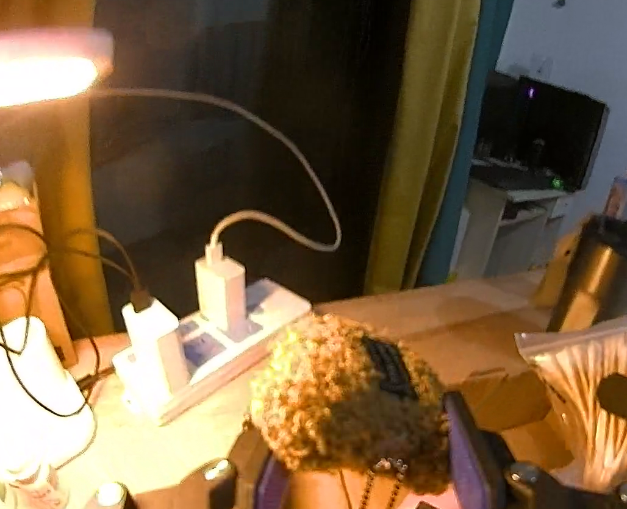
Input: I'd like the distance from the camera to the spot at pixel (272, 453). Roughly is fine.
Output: Approximately 0.08 m.
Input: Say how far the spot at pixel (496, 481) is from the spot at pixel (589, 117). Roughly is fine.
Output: Approximately 1.78 m.
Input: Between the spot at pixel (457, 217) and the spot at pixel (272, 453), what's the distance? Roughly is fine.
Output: Approximately 1.05 m.
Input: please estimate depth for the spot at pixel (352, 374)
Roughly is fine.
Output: Approximately 0.10 m.
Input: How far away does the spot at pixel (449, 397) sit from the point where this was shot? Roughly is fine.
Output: Approximately 0.10 m.
